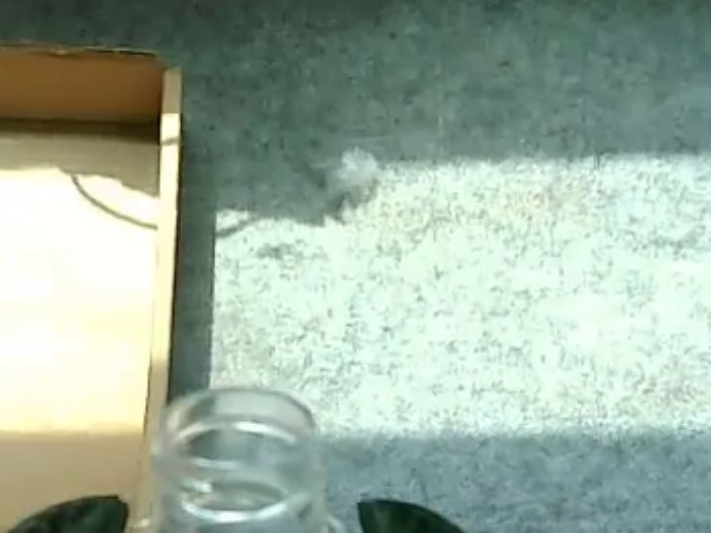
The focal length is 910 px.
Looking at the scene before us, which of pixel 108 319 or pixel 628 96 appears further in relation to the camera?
pixel 628 96

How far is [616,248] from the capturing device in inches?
13.49

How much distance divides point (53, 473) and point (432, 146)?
0.585ft

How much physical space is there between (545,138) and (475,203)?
0.123ft

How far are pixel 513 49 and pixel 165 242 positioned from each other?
0.16 meters

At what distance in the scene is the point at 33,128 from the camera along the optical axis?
0.33 m

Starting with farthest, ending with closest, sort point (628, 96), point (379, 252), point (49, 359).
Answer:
point (628, 96), point (379, 252), point (49, 359)

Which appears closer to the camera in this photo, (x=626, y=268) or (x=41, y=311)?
(x=41, y=311)

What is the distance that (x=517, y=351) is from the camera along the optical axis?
0.33 meters

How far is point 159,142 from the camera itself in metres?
0.33

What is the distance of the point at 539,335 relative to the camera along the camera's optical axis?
0.33m

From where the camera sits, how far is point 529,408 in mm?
321

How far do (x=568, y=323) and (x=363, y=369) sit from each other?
7.5 cm

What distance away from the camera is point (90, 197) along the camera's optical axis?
12.65 inches

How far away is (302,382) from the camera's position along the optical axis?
0.31 m

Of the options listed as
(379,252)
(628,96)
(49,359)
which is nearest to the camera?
(49,359)

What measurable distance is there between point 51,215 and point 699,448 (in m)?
0.24

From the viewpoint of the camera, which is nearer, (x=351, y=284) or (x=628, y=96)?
(x=351, y=284)

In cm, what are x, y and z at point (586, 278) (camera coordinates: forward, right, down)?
(33.8, 8.2, 0.5)

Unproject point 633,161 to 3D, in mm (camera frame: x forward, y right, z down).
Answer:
(353, 101, -38)

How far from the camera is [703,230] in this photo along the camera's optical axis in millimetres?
349

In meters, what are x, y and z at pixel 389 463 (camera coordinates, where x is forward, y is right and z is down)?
(0.309, 0.012, 0.067)
